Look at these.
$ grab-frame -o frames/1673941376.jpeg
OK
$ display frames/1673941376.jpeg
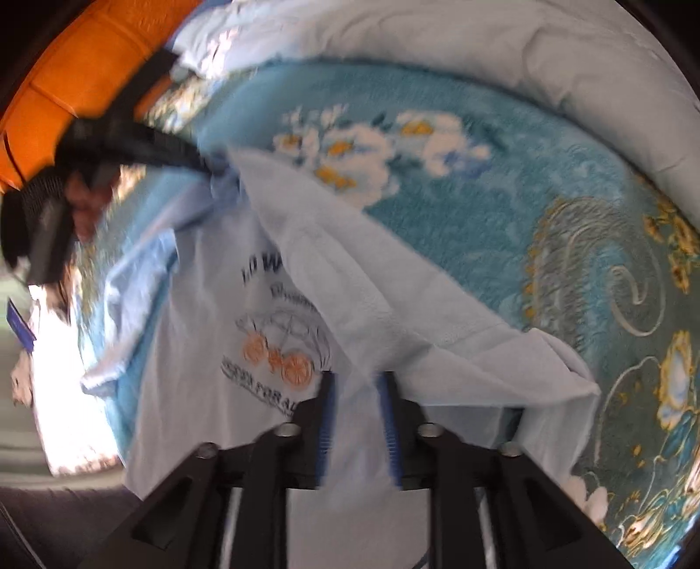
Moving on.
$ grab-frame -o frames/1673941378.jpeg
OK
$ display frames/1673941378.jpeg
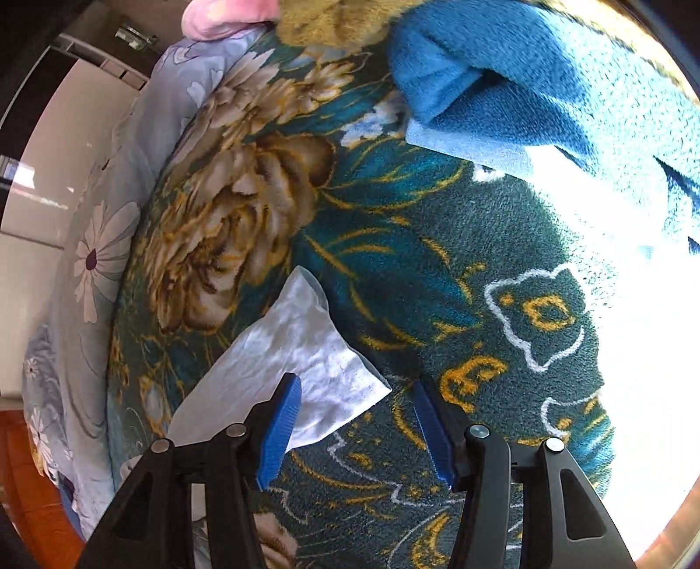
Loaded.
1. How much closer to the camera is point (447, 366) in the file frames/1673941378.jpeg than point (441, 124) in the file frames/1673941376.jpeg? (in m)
0.068 m
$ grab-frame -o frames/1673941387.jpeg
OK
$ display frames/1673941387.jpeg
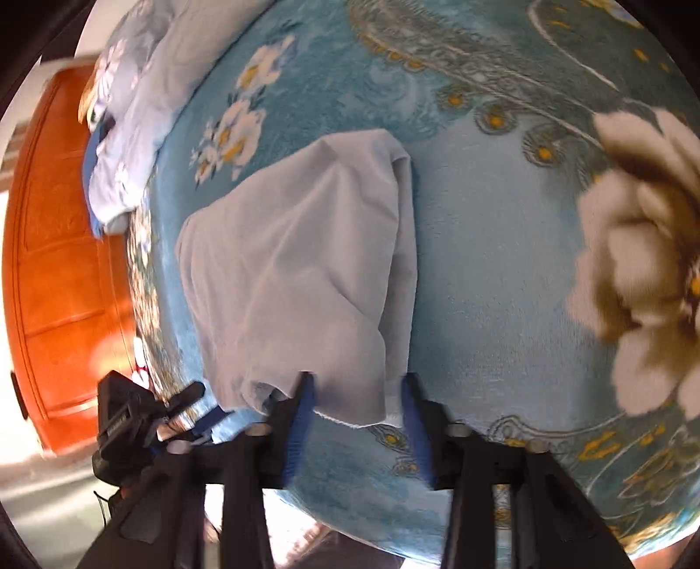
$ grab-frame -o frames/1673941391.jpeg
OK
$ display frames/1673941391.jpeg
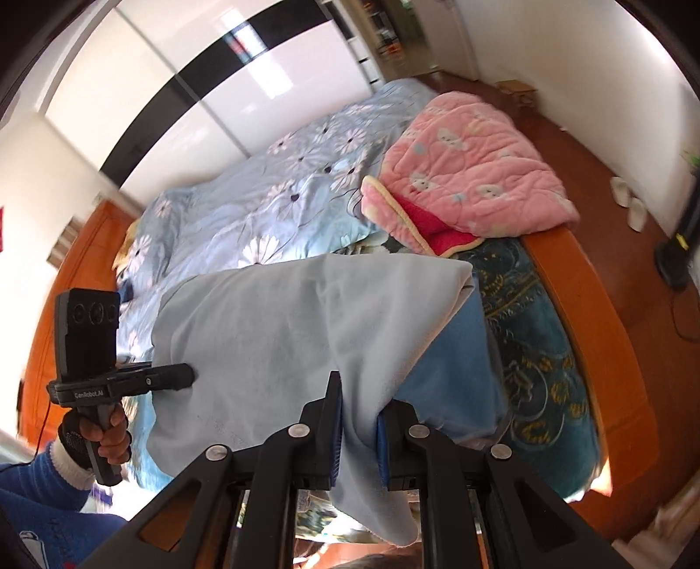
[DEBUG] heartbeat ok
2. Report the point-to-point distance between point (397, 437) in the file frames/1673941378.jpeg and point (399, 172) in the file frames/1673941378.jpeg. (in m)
0.144 m
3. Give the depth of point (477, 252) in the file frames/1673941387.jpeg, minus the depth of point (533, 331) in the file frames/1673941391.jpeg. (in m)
-0.280 m
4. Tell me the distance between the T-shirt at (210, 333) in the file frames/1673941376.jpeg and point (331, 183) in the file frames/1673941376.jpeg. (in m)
0.156 m
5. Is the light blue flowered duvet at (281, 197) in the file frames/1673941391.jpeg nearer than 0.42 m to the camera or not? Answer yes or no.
no
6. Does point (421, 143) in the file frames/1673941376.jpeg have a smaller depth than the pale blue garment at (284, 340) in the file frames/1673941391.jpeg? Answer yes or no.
no
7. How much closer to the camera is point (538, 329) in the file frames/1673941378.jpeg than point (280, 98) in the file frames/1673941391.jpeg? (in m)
1.184 m
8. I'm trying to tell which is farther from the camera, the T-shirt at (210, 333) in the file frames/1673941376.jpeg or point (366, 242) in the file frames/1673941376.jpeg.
the T-shirt at (210, 333) in the file frames/1673941376.jpeg
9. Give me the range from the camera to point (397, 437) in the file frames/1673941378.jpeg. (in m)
0.122 m
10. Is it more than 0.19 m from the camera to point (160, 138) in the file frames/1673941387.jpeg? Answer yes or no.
yes
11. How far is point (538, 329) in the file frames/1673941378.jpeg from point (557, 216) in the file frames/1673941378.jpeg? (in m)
0.061 m
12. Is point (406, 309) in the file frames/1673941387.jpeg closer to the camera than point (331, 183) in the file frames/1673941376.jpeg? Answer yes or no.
yes
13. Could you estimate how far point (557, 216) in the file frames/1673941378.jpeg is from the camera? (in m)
0.104 m
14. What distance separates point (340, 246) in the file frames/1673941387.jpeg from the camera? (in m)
0.131 m
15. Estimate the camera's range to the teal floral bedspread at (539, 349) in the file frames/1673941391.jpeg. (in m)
0.380 m
